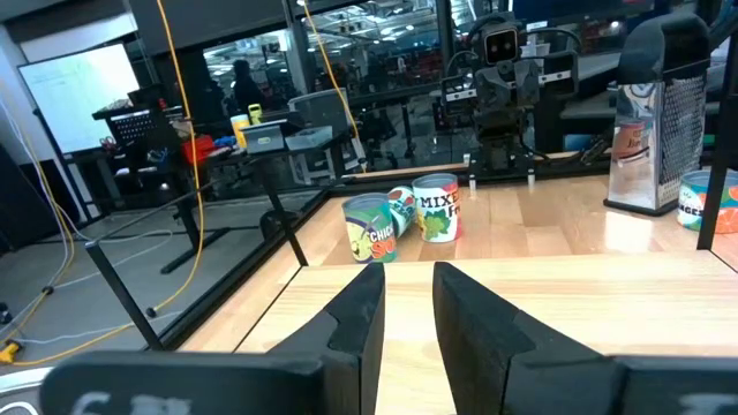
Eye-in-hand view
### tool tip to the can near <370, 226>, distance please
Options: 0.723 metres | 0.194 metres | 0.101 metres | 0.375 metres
0.375 metres

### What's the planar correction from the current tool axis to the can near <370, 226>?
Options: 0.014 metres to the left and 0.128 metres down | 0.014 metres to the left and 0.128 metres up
0.014 metres to the left and 0.128 metres down

